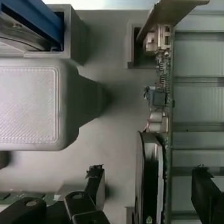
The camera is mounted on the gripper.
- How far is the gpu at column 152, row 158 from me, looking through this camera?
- It's roughly 14.0cm from the lens.
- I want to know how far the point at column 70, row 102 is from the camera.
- Approximately 8.1cm.
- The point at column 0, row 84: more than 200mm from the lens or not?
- no
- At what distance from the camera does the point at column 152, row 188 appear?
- I'd estimate 14.0cm.
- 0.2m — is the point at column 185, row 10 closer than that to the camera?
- yes
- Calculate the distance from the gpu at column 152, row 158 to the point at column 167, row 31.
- Somewhere around 7.0cm.
